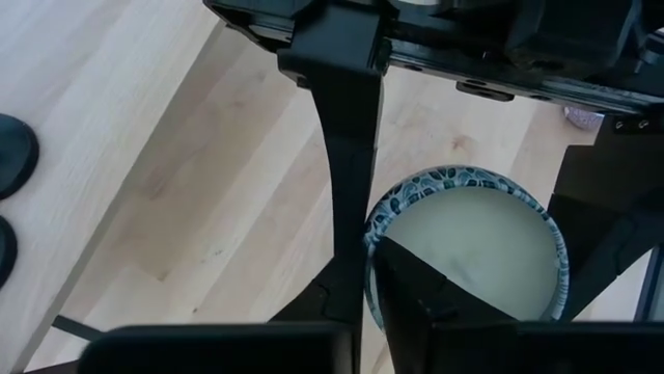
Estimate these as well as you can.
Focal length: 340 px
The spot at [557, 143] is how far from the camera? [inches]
17.0 inches

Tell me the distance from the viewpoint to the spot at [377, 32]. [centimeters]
8.9 centimeters

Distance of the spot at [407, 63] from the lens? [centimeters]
10.5 centimeters

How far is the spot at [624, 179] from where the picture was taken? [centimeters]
10.1 centimeters

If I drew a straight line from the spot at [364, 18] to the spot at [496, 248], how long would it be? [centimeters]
7.9 centimeters

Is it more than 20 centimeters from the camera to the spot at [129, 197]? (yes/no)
yes

